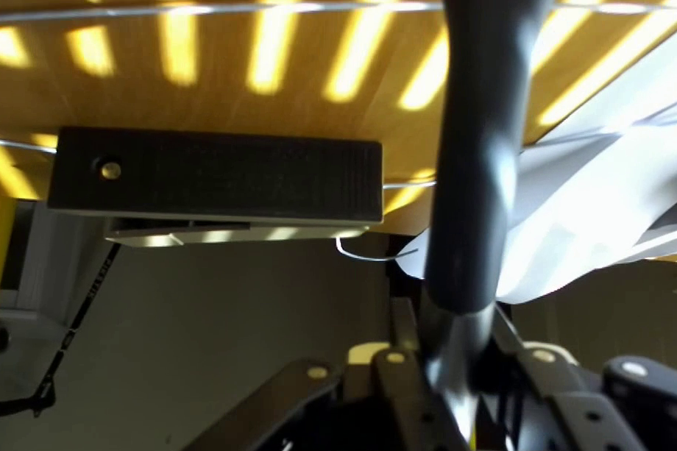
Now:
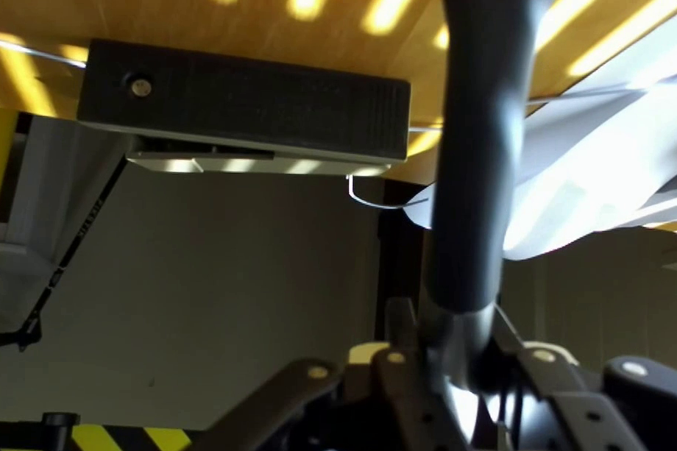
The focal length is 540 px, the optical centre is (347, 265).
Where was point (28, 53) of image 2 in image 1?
[0, 144]
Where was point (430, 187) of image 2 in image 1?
[421, 235]
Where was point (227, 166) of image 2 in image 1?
[206, 238]
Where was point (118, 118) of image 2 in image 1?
[89, 202]
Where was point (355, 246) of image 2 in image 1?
[363, 285]
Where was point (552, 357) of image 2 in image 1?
on the gripper
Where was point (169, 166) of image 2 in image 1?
[148, 242]
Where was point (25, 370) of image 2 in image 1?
[40, 435]
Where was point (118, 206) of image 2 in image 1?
[127, 263]
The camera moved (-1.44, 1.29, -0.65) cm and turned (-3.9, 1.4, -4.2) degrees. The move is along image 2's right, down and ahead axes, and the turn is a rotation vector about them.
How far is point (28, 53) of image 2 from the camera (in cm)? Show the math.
Same point in image 1: (0, 144)
Lens distortion: small
Without the rotation = (0, 144) rotated by (3.9, -1.4, 4.2) degrees = (-14, 76)
Shift in x = -14 - 28 = -42 px
Pixels from centre = -14 - 347 = -361 px
Depth = (focal length * move right - pixels from centre * move ahead) / shift = (540 * (-1.44) - (-361) * (-0.65)) / (-42) = (-777.6 - 234.65) / (-42) = -1012.25 / (-42) = 24.1 cm
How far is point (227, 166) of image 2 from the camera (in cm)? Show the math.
Same point in image 1: (206, 238)
Lens distortion: small
Without the rotation = (206, 238) rotated by (3.9, -1.4, 4.2) degrees = (195, 190)
Shift in x = 195 - 227 = -32 px
Pixels from centre = 195 - 347 = -152 px
Depth = (focal length * move right - pixels from centre * move ahead) / shift = (540 * (-1.44) - (-152) * (-0.65)) / (-32) = (-777.6 - 98.8) / (-32) = -876.4 / (-32) = 27.4 cm
